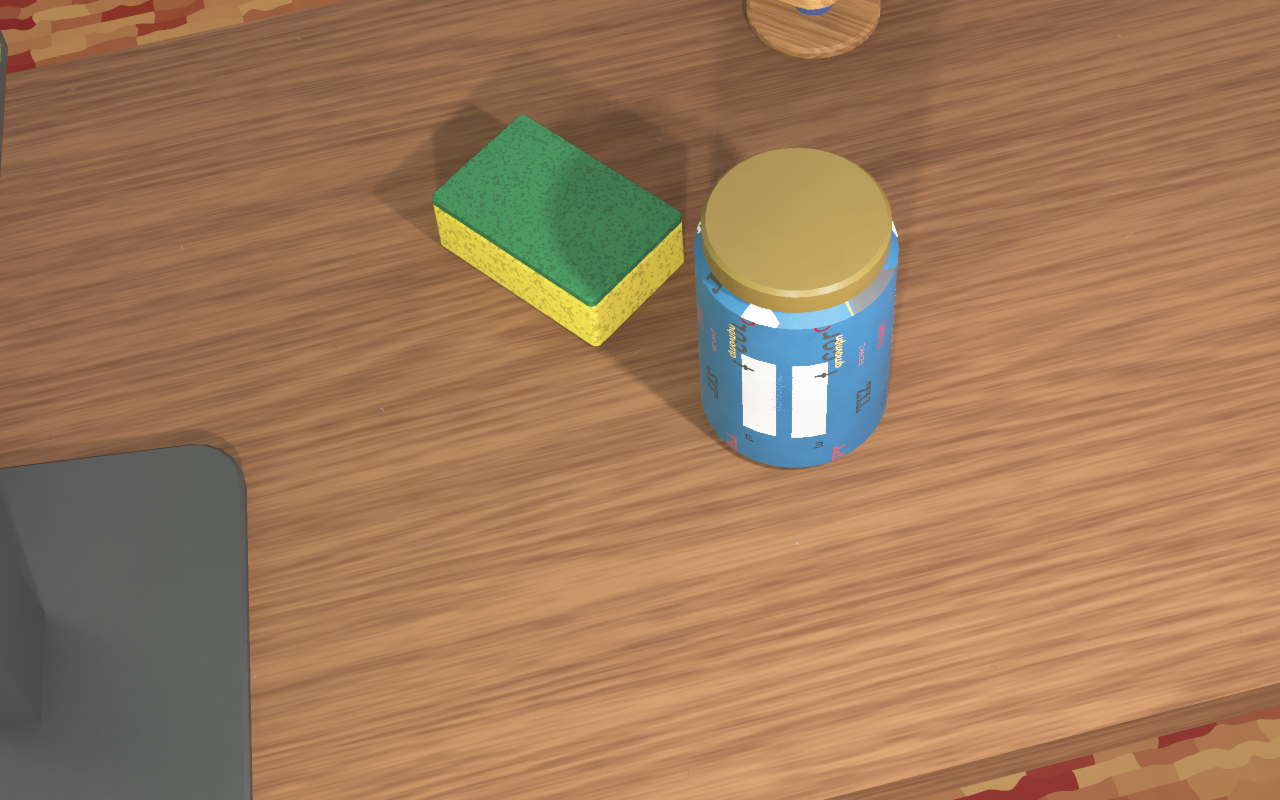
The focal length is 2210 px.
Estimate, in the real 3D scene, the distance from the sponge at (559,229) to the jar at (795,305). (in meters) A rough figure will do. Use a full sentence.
The jar at (795,305) lies at a distance from the sponge at (559,229) of about 0.18 meters.
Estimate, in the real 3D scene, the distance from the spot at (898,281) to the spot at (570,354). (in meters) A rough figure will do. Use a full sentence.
The spot at (570,354) lies at a distance from the spot at (898,281) of about 0.17 meters.
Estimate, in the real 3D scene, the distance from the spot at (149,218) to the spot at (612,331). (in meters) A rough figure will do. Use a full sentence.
The spot at (612,331) lies at a distance from the spot at (149,218) of about 0.25 meters.
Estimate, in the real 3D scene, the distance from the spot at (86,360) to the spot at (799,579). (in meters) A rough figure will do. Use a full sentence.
The spot at (799,579) lies at a distance from the spot at (86,360) of about 0.37 meters.
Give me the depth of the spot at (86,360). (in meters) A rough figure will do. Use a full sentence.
Measured from the camera, the spot at (86,360) is 1.08 meters away.
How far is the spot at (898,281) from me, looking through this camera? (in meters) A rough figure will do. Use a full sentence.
The depth of the spot at (898,281) is 1.08 meters.
